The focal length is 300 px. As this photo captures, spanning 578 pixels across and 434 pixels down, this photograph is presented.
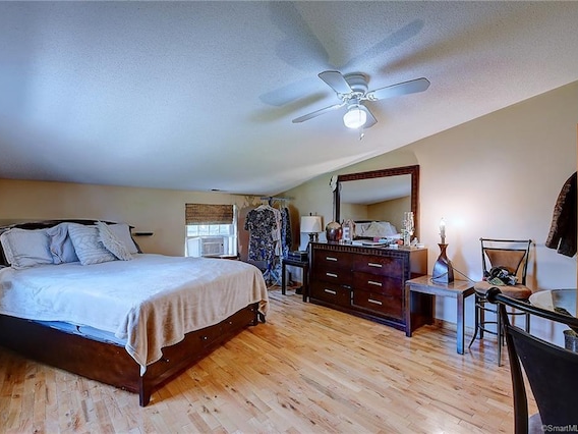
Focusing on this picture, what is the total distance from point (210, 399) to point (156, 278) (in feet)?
3.45

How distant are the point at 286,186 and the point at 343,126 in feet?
8.41

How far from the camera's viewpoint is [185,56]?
5.65ft

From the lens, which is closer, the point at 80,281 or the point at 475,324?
the point at 80,281

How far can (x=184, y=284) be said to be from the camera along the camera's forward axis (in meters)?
2.43

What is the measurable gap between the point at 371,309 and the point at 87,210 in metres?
3.78

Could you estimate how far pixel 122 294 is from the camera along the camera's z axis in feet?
6.91

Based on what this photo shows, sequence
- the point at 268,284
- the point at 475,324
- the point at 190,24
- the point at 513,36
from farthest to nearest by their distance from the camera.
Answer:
the point at 268,284 → the point at 475,324 → the point at 513,36 → the point at 190,24

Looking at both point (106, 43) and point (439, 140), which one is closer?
point (106, 43)

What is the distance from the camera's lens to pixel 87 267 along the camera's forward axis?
119 inches

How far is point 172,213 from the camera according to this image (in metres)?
4.75

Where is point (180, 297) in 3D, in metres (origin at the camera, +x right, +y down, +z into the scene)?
(-0.82, 0.62, 2.31)

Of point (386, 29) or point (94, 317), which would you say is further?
point (94, 317)

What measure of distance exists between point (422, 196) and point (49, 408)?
3.90 metres

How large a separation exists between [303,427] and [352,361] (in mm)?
926

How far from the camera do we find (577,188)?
2.23m

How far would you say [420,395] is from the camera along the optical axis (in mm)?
2048

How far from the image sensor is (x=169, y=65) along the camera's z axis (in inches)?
70.3

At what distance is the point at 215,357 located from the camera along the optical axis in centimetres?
269

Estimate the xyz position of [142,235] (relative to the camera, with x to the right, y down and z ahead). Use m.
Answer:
(-2.12, 0.27, 4.44)

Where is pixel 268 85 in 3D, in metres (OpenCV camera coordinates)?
(-0.14, -0.92, 2.08)

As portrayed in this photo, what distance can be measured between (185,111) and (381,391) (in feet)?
8.32

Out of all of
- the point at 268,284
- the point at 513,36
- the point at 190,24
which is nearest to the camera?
the point at 190,24
